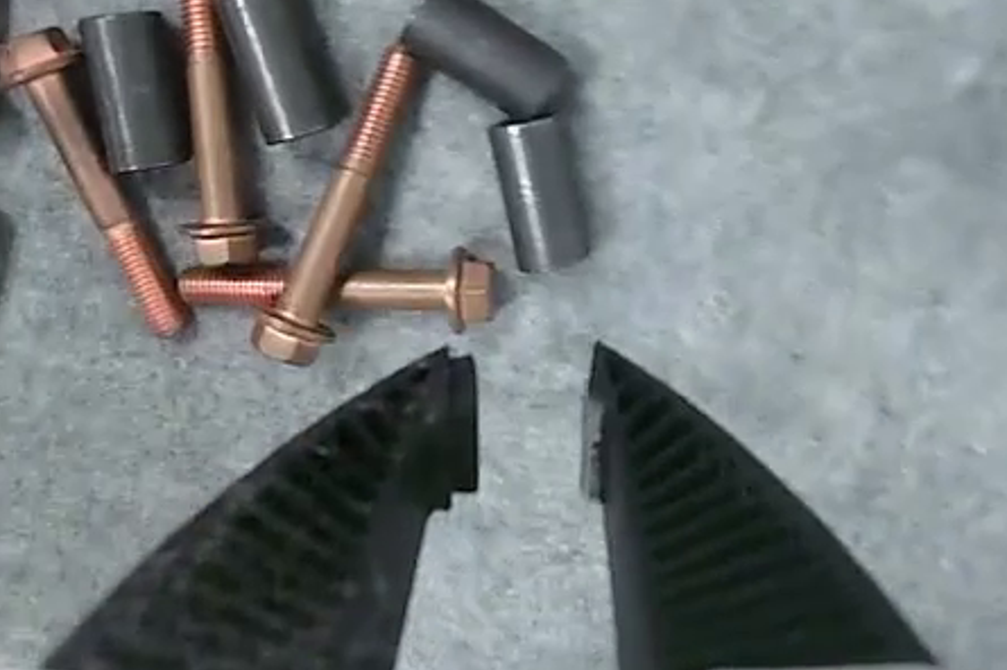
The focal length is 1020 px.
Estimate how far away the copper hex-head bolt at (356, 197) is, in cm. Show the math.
Actual span ~ 7.1 cm
Opposite edges: (279, 359), (416, 73)
Span in the image = sqrt((416 - 279)**2 + (359 - 73)**2) = 317 px
Depth = focal length * actual span / span in the image = 1020 * 7.1 / 317 = 22.8 cm
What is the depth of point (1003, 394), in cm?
25.0
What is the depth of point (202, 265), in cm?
24.4
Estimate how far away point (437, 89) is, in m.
0.237
